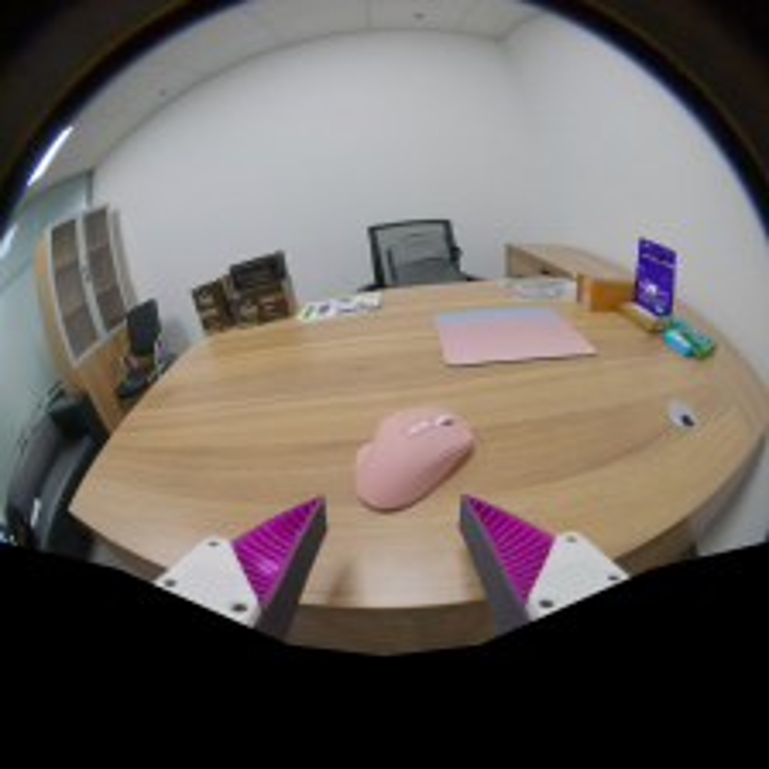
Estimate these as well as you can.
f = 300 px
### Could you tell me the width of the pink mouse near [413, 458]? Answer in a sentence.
The pink mouse near [413, 458] is approximately 3 inches in width.

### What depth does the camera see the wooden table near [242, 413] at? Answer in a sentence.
Seen from the camera, the wooden table near [242, 413] lies at a depth of 15 inches.

